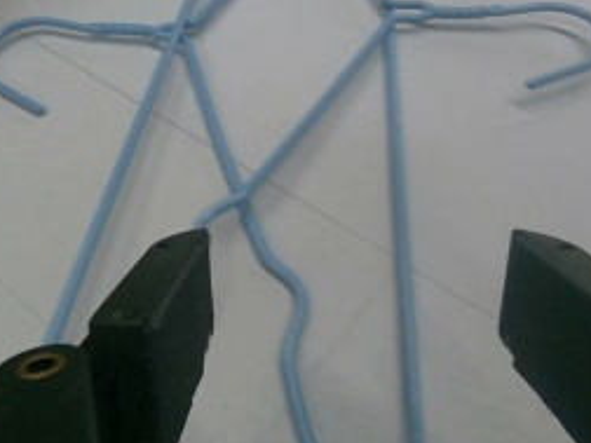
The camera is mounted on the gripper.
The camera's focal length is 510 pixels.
<question>Does the spot at pixel (493,99) sit beyond the 10 centimetres mark from the camera? Answer yes or no.</question>
<answer>Yes.</answer>
<question>Report the depth value at the spot at pixel (209,127). Give it in cm.</question>
<answer>22.0 centimetres.</answer>
<question>For this image, determine the depth of the spot at pixel (589,209). Give it in cm.</question>
<answer>18.9 centimetres.</answer>
<question>Which is nearer to us in this shot, the spot at pixel (467,176) or the spot at pixel (94,78)?</question>
<answer>The spot at pixel (467,176).</answer>
<question>Which is farther out, the spot at pixel (493,202) or the spot at pixel (296,97)?</question>
<answer>The spot at pixel (296,97).</answer>
